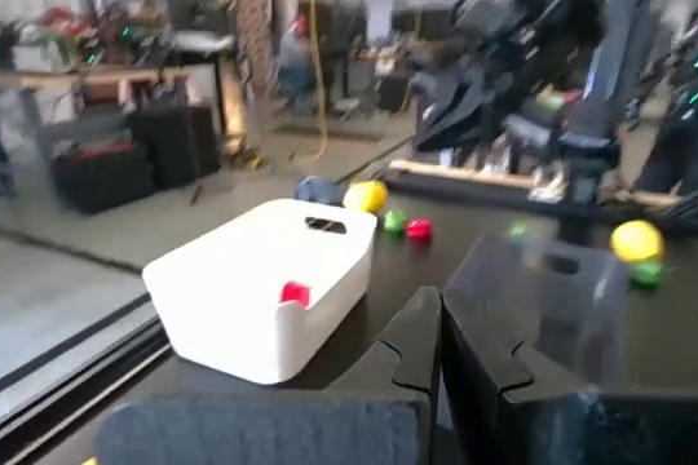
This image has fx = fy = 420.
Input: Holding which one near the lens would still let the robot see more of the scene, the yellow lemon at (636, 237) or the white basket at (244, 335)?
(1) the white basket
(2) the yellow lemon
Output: 2
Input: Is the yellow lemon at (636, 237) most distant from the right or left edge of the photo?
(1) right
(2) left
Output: 2
